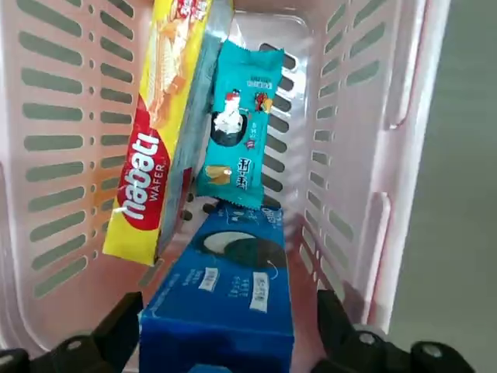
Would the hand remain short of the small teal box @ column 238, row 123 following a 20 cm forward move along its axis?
Nope.
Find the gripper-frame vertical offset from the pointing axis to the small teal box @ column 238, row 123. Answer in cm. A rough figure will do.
9 cm up.
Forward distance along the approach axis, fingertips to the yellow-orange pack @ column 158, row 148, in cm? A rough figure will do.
Approx. 3 cm.
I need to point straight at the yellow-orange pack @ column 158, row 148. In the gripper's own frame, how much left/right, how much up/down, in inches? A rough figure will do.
2 in left / 3 in up.
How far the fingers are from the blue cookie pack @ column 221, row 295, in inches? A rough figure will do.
Approx. 1 in.
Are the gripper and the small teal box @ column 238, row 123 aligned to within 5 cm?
Nope.
